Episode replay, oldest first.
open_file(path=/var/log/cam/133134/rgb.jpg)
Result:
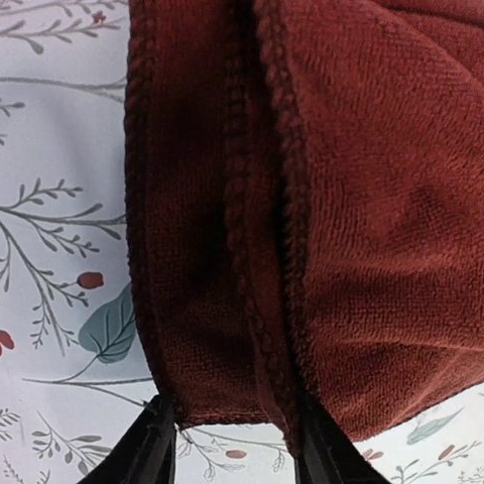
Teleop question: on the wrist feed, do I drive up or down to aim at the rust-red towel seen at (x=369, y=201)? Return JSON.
{"answer": "up"}
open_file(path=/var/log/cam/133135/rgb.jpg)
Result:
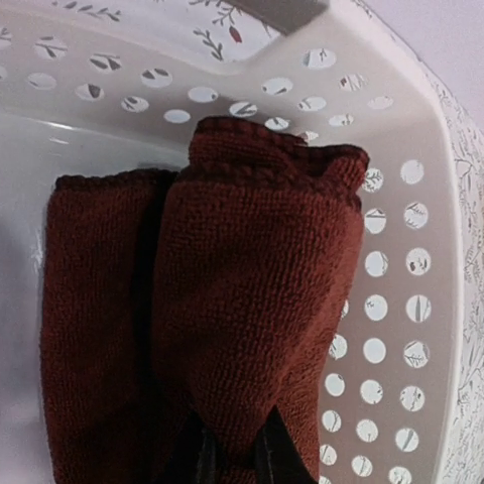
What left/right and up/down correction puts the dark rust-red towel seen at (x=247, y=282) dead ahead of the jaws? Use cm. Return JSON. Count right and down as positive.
{"right_cm": 0.2, "down_cm": -4.8}
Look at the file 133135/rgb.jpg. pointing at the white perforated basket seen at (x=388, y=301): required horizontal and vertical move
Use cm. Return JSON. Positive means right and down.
{"right_cm": 5.1, "down_cm": -2.3}
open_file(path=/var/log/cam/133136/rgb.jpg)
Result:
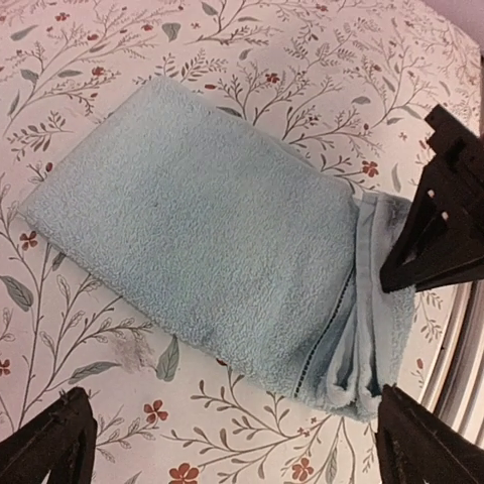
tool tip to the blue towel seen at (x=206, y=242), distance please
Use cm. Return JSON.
{"answer_cm": 13.4}
